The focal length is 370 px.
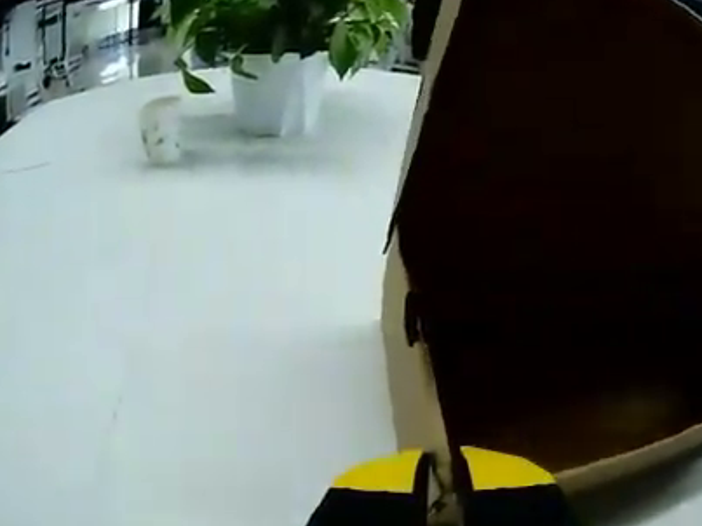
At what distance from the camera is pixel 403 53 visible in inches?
107.36

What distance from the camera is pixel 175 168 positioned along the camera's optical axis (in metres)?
0.456

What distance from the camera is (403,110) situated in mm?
671

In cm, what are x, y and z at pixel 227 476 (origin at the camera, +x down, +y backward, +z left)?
(11.7, -17.9, 7.9)

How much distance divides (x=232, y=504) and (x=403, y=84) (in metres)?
0.918

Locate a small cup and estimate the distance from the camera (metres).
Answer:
[159,129], 0.428 metres

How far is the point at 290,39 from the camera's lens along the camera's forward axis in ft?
1.316

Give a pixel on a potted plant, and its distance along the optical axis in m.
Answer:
[284, 21], 0.377 m

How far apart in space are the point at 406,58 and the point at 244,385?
3111mm

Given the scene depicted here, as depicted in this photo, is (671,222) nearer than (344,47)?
Yes

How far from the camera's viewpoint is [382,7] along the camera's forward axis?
1.514 feet

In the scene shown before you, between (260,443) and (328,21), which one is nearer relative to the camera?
(260,443)

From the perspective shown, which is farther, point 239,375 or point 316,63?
point 316,63

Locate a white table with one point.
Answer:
(84, 326)

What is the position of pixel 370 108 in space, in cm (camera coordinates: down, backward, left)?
(-29.1, -65.7, -2.4)

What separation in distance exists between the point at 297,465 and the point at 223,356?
9.3cm

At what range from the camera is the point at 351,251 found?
0.330 m

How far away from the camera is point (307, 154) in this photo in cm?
48.4

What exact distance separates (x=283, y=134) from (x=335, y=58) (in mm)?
177

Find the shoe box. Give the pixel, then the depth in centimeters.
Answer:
[572,439], 17.2 centimeters

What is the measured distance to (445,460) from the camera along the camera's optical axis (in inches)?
3.72
